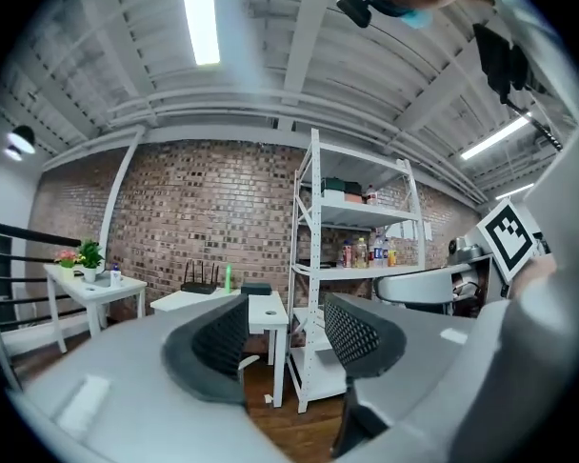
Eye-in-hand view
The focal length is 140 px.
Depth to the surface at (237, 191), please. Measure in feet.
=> around 5 feet
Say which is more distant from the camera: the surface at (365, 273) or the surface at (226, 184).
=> the surface at (226, 184)
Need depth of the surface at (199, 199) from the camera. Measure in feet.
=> around 4 feet
